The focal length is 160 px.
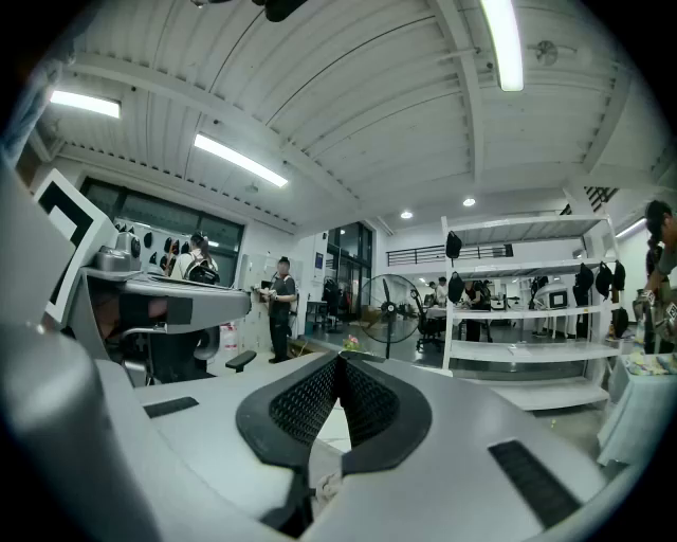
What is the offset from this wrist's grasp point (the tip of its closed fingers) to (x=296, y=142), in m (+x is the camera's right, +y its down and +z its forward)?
(-0.513, -1.638, 1.467)

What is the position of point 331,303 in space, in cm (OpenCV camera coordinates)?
(-24.2, 85.7, 461.1)

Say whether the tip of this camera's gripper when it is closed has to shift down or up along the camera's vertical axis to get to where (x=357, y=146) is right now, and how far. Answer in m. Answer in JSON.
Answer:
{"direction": "up", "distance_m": 1.594}

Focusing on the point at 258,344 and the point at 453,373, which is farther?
the point at 258,344

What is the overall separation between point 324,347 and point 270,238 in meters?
2.581

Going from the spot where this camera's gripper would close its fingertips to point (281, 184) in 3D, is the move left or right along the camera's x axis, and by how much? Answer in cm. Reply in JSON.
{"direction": "left", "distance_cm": 74.9}

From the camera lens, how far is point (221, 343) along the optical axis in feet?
7.114

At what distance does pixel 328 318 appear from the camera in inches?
183.09

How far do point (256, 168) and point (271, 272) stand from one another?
6.255 ft

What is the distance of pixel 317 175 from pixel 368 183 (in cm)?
82.3

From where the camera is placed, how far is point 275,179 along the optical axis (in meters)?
1.748

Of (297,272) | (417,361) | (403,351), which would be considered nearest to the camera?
(417,361)

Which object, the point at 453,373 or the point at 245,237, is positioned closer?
the point at 453,373

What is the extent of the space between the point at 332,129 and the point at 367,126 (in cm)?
38.2

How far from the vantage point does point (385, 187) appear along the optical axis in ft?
7.759

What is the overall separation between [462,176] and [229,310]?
2849 millimetres

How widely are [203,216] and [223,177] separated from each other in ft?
3.442

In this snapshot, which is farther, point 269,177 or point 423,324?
point 423,324

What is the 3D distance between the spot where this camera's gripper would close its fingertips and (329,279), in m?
4.778

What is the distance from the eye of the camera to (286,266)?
234.2 cm

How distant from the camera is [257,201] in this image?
2.848 meters

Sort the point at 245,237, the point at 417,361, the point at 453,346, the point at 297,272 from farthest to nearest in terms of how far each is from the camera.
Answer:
the point at 297,272 → the point at 245,237 → the point at 417,361 → the point at 453,346

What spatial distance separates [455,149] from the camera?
140.5cm

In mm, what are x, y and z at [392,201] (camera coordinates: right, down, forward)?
(882, -1203, 2459)

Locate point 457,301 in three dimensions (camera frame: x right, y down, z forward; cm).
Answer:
(107.5, 24.9, 126.4)

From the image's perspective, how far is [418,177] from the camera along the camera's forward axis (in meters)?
2.013

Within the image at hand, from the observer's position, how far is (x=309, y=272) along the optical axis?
423.4 cm
